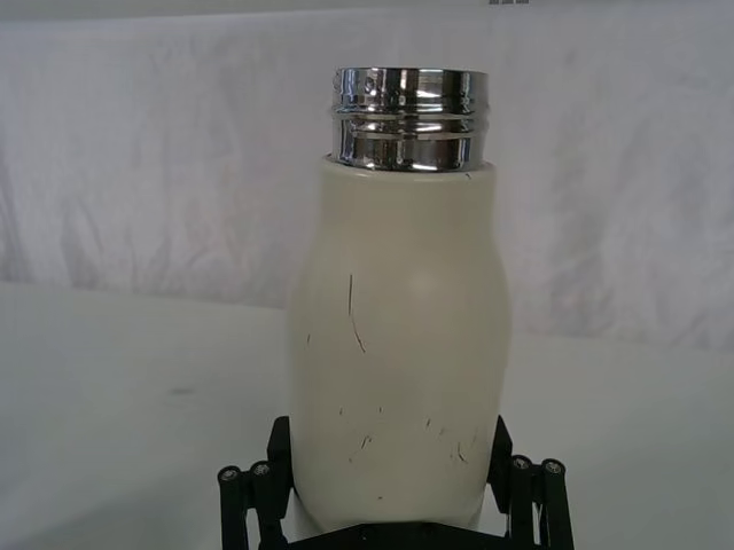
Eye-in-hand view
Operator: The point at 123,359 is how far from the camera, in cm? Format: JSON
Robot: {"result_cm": 40.6}
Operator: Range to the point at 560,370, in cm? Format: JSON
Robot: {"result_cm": 39.5}
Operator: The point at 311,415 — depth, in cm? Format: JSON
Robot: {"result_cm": 12.9}
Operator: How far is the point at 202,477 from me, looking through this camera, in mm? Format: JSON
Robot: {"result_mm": 279}
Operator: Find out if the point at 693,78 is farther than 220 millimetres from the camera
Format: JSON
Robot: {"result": true}
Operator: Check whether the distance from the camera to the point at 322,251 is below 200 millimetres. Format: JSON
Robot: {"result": true}
